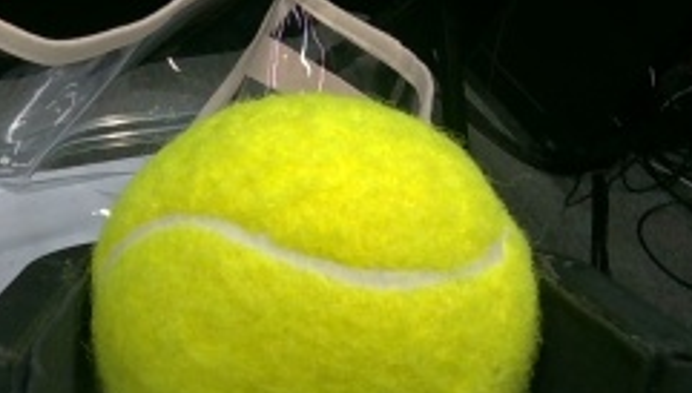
The ball seen at column 311, row 322: less than 0.04 meters from camera?
A) No
B) Yes
A
Please give distance of pixel column 302, row 113 from the ball seen at column 311, row 322.
A) 0.007 meters
B) 0.029 meters
C) 0.011 meters
D) 0.018 meters
B
So how far away from us is pixel column 271, row 348 in this picture?
A) 0.037 meters
B) 0.067 meters
B
